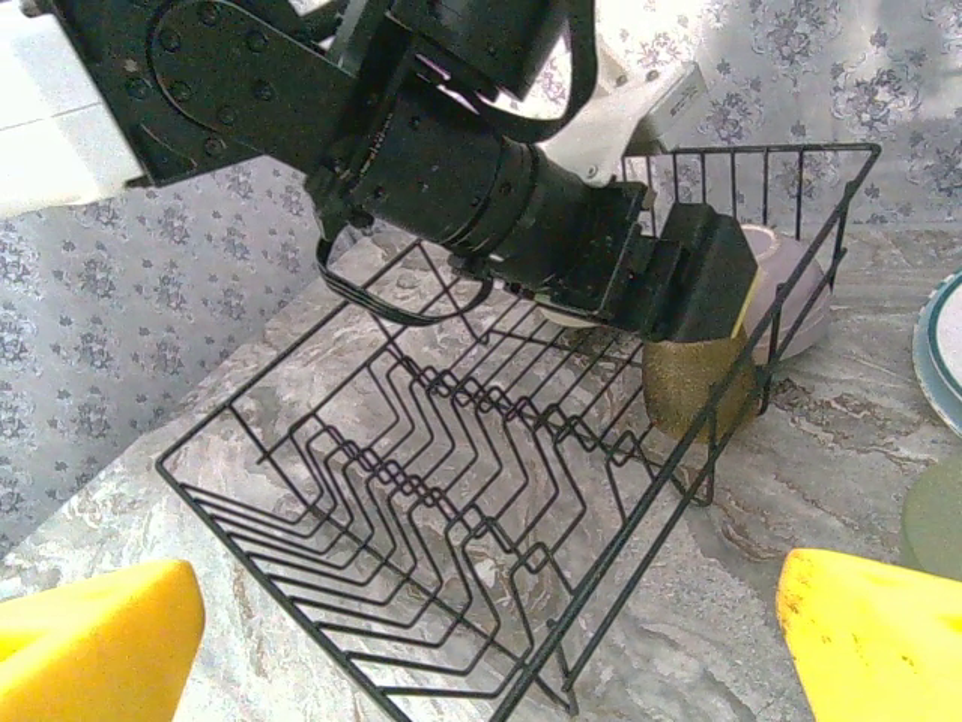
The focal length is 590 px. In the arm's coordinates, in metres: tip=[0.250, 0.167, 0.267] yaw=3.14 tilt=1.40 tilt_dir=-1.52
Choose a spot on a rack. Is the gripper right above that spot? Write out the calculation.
Rack: pixel (448, 467)
Where the gripper would land: below the image
Offset right in the image ≈ -0.118 m
Offset up in the image ≈ 0.285 m
Image right, in the arm's axes = (cos(yaw), sin(yaw)) = (cos(3.14), sin(3.14)) = (-1.000, 0.002)
Image up, in the arm's axes = (-sin(yaw), cos(yaw)) = (-0.002, -1.000)
Move = offset right × image right + offset up × image up = -0.118 × (-1.000, 0.002) + 0.285 × (-0.002, -1.000) = (0.117, -0.285) m
Goal = tip + move = (0.250, 0.167) + (0.117, -0.285) = (0.367, -0.118) m
Length of the move = √(0.117² + (-0.285)²) = 0.308 m
Lined up (within 0.02 m)? 0.308 ≥ 0.02, so no
